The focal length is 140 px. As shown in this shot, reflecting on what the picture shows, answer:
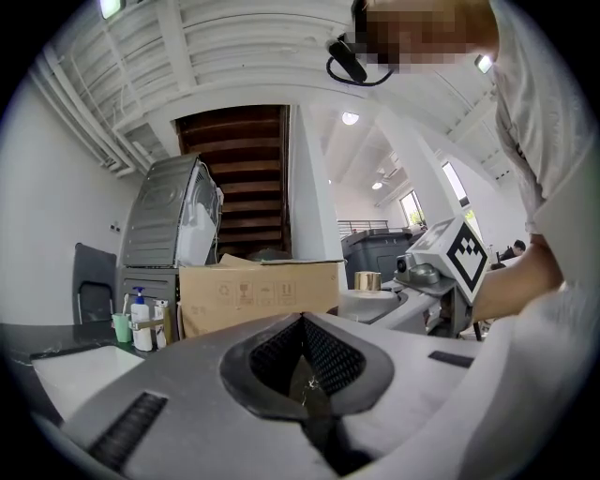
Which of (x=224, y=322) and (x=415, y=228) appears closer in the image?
(x=224, y=322)

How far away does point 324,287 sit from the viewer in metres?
0.409

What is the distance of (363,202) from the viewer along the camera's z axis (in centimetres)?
574.8

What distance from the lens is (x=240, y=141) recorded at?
56.46 inches

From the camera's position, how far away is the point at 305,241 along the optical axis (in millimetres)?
1140

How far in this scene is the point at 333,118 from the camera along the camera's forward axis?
2.731m

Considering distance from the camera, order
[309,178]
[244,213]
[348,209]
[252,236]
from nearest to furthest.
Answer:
[309,178] → [244,213] → [252,236] → [348,209]

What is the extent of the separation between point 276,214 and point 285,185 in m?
0.612

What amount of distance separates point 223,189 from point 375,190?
6.184 metres

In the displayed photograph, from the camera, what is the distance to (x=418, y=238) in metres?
1.047

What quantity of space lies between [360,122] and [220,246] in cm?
432.4

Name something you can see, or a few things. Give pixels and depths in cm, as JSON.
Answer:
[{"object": "gold cap", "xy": [367, 280], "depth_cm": 14.3}]

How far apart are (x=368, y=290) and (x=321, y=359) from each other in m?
0.092

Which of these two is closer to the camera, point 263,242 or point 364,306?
point 364,306

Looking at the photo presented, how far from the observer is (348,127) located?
2.964 meters

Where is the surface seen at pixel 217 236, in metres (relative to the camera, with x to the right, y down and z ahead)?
(-0.732, -0.023, 1.135)

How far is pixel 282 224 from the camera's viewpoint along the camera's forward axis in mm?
2140

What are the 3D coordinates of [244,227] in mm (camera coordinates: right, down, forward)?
(-908, -193, 2185)
